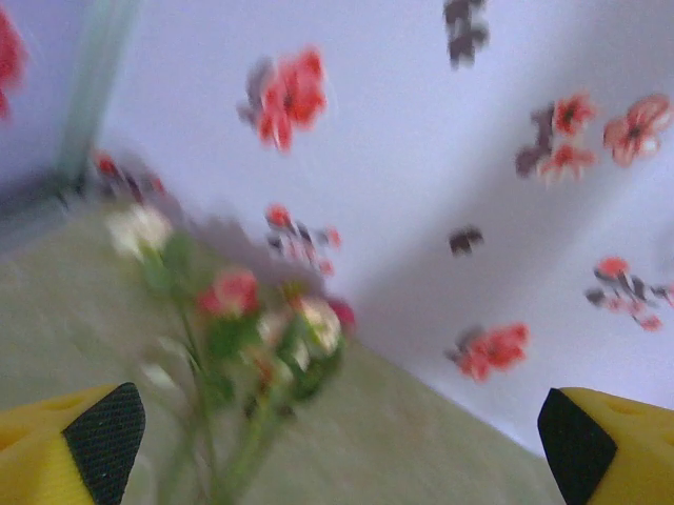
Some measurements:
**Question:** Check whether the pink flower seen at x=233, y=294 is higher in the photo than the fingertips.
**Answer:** Yes.

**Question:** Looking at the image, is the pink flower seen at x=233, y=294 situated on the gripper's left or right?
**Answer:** Looks like left.

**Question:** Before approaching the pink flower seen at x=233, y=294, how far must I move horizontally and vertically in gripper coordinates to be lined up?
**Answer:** The gripper should go 13.1 centimeters to the left and 21.1 centimeters down.

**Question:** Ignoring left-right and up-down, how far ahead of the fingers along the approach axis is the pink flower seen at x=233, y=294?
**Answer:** 33.5 centimeters.

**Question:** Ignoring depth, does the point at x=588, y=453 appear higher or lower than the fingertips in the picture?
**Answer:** The point at x=588, y=453 is lower in the picture.

